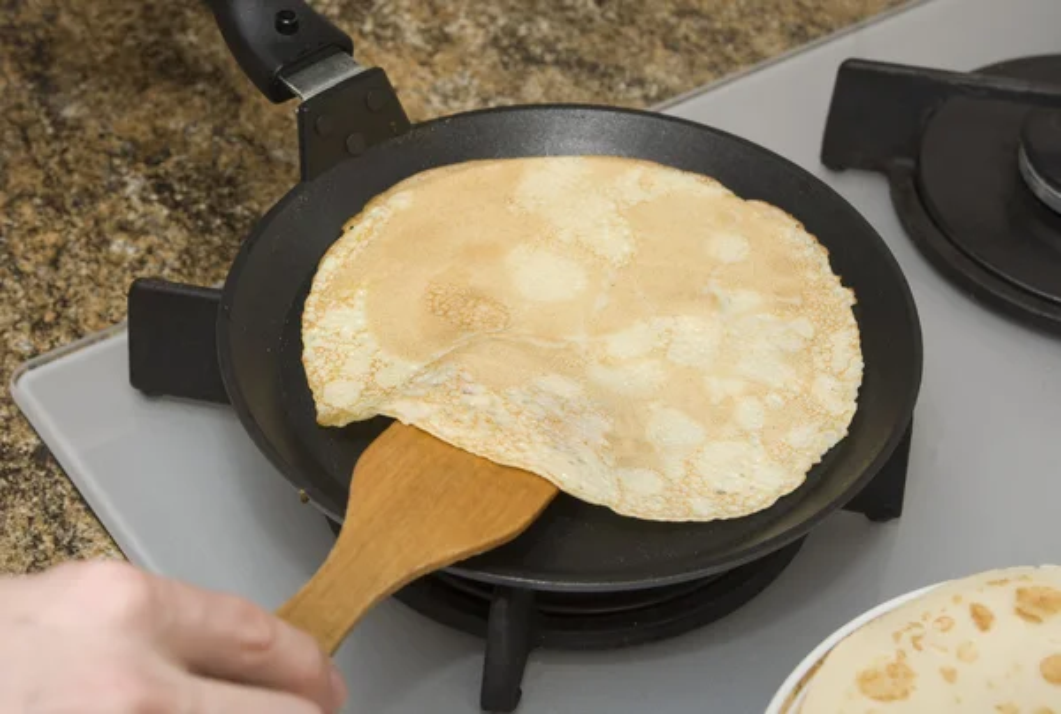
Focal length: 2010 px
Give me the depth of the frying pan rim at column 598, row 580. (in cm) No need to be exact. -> 65 cm.
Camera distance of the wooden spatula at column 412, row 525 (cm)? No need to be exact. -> That's 66 cm.
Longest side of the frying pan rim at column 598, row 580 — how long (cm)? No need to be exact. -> It's about 25 cm long.
